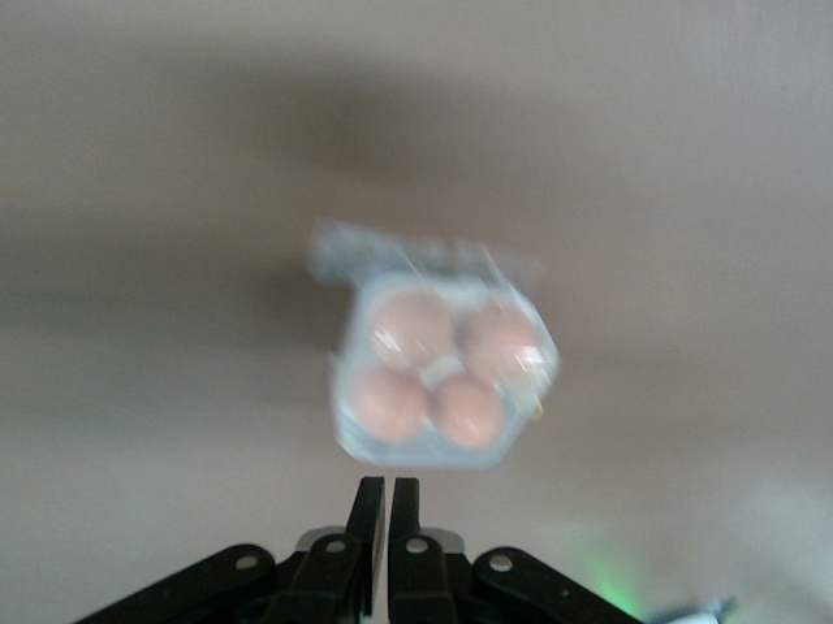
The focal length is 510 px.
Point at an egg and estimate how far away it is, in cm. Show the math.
Pixel: (466, 403)
Endpoints: (463, 447), (471, 375)
Size in the image = sqrt((471 - 463)^2 + (447 - 375)^2) = 72 px
Physical size: about 4.3 cm
Depth = focal length * physical size / size in the image = 510 * 4.3 / 72 = 30.5 cm
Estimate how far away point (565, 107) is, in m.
0.264
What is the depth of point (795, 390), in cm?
47.5
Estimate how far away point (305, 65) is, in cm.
22.2
